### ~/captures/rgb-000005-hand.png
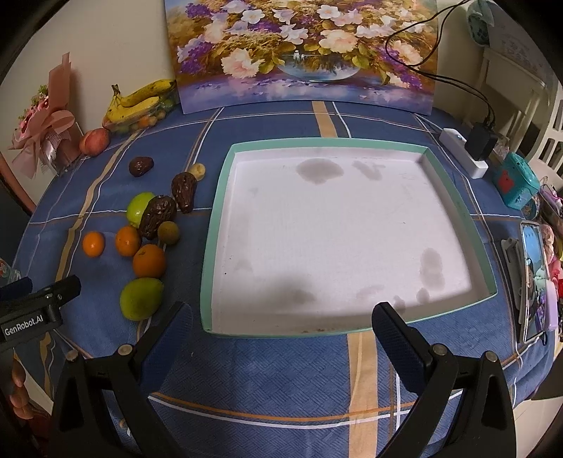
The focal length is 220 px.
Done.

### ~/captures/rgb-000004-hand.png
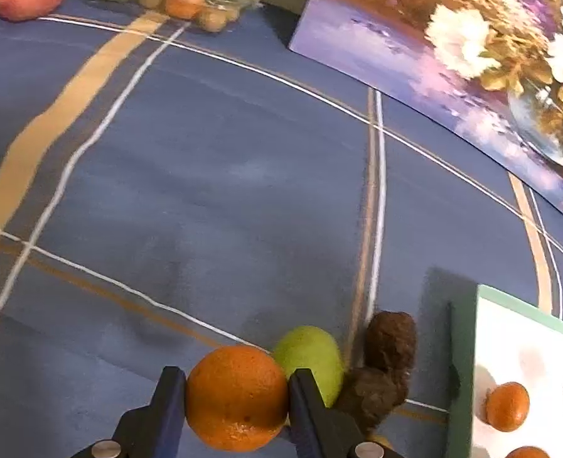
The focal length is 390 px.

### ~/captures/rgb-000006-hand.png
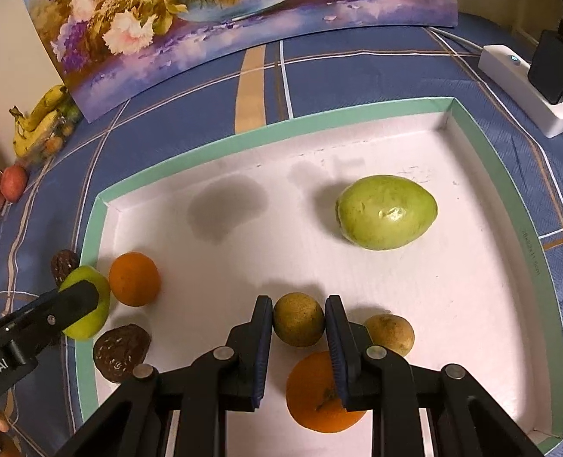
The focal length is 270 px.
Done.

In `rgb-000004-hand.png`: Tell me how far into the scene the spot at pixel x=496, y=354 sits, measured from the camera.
25.8 cm

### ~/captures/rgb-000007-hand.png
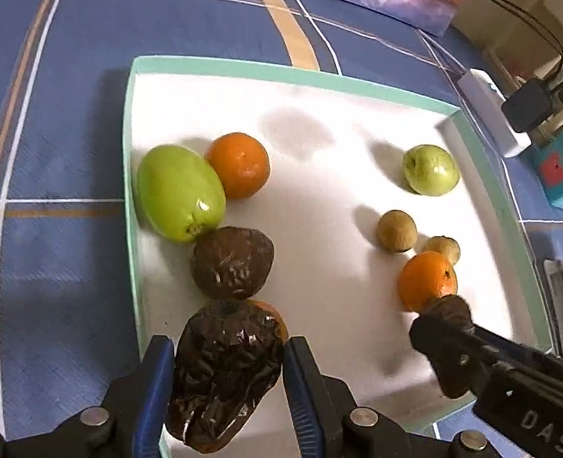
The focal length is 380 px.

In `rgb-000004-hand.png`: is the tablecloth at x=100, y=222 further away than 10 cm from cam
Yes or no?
yes

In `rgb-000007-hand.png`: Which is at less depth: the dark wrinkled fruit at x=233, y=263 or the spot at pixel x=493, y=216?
the dark wrinkled fruit at x=233, y=263

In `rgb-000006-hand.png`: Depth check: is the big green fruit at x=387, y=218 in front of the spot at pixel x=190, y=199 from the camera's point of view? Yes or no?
yes

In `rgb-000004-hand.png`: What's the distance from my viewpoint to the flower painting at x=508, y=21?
30.0 cm

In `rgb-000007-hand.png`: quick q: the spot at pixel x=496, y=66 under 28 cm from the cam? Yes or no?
no

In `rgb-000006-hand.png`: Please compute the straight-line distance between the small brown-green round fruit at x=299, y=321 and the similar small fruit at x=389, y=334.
4.1 cm

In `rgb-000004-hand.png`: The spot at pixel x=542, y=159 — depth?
39.2 cm

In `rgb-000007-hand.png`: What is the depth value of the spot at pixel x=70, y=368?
13.9 cm

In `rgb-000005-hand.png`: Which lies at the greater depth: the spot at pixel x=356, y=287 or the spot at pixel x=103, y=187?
the spot at pixel x=103, y=187

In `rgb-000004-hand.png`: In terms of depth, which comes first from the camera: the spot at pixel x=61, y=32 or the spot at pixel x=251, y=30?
the spot at pixel x=61, y=32

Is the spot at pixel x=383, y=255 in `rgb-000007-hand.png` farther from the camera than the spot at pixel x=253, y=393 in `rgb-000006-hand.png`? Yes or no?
yes

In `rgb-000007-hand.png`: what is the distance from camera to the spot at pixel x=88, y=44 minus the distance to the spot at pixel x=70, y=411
9.1 cm

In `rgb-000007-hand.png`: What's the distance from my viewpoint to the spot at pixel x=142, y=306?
15.9 cm

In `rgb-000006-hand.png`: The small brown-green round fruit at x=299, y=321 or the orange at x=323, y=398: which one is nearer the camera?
the orange

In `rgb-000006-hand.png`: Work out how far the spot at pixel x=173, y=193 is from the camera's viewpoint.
19.8 cm

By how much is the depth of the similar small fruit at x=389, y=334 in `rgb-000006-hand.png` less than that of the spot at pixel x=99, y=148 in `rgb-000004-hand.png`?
11.8 cm

